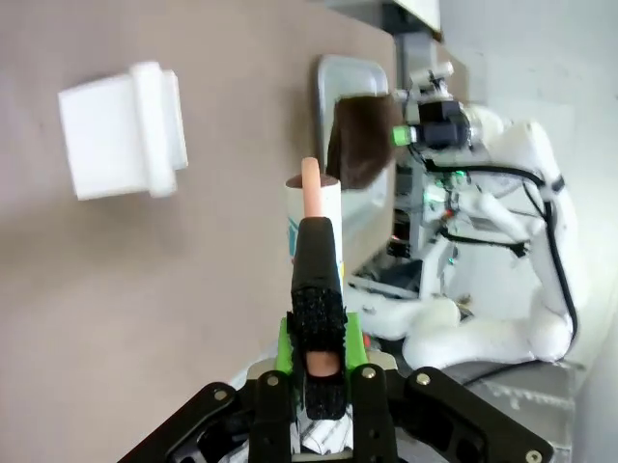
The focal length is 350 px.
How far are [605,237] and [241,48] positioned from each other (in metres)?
4.184

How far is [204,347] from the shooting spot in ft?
1.570

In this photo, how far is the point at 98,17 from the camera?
9.58 inches

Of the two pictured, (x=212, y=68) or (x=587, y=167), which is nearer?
(x=212, y=68)

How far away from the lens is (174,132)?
10.82 inches

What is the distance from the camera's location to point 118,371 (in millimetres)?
355

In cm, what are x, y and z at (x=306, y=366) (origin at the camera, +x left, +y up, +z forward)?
(0.4, -4.5, 13.1)

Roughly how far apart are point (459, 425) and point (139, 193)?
368mm

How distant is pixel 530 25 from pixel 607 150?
1.569m

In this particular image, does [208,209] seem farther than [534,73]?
No

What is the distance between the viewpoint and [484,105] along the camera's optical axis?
10.797 ft

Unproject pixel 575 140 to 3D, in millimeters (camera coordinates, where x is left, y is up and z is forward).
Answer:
(-2754, 1157, 2842)

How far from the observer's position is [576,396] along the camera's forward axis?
10.710ft

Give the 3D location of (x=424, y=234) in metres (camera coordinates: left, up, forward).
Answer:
(-0.684, 0.092, 2.123)

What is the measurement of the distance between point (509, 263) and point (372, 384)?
4216 mm

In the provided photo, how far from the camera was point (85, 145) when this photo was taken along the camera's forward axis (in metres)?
0.262

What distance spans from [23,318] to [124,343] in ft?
0.435

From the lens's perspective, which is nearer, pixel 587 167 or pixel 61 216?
pixel 61 216

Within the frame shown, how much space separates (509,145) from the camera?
531mm

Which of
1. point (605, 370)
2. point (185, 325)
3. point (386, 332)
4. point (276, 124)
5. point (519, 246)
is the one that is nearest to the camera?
point (185, 325)

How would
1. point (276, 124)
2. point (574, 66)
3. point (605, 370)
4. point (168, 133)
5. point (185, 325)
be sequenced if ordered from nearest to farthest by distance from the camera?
point (168, 133) → point (185, 325) → point (276, 124) → point (574, 66) → point (605, 370)

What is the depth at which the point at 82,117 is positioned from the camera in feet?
0.823

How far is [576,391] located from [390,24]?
4.859 meters
